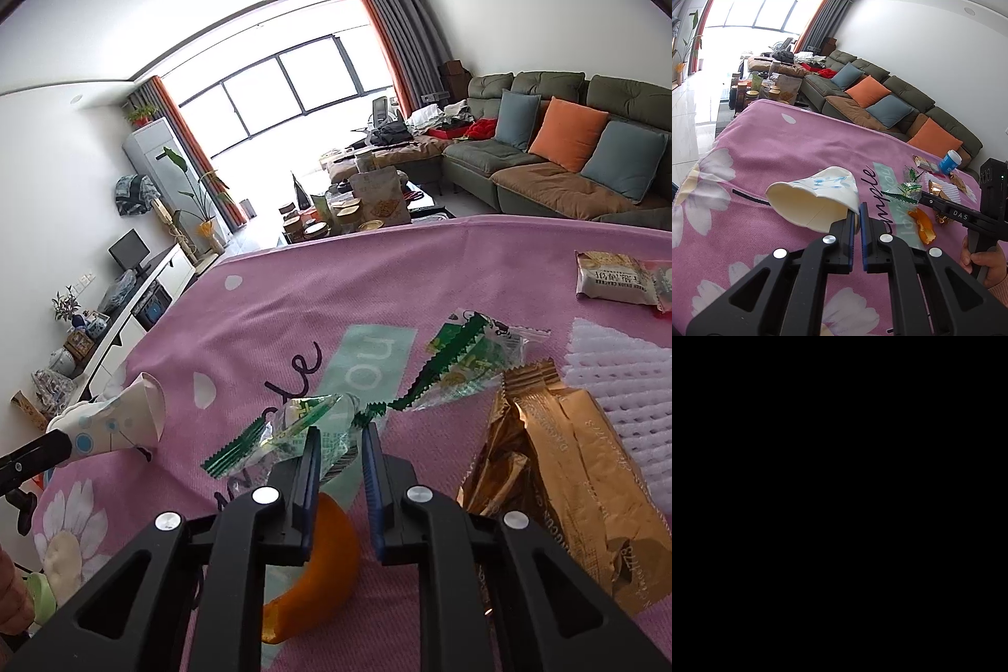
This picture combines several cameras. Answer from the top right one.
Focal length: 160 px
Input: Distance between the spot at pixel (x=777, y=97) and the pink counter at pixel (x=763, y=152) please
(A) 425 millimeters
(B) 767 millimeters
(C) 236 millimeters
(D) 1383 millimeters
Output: (B)
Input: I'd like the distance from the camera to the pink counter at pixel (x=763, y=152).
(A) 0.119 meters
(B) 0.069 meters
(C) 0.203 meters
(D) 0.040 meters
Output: (C)
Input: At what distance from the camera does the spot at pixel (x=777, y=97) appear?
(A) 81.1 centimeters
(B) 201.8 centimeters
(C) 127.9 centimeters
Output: (A)
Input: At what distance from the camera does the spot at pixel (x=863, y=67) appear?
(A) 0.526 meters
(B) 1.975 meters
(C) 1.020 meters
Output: (B)
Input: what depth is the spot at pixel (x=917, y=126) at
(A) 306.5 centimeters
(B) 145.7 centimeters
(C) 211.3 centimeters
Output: (B)
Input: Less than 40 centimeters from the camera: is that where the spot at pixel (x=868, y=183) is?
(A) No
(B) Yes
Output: (B)
